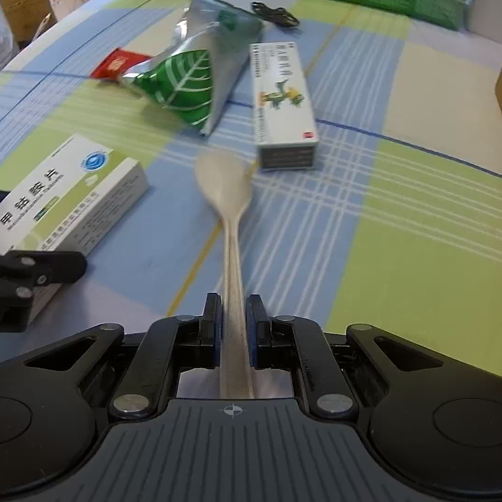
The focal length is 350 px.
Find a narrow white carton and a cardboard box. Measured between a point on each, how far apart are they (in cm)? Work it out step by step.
Narrow white carton: at (69, 201), depth ≈ 19.3 cm
Cardboard box: at (286, 138), depth ≈ 20.5 cm
Gap across the image ≈ 13.5 cm
Depth gap = 20.5 − 19.3 = 1.2 cm
Distance = √(gap across the image² + depth gap²) = √(13.5² + 1.2²) = 13.6 cm
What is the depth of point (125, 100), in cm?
29.0
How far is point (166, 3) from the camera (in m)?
0.416
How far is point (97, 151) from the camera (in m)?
0.216
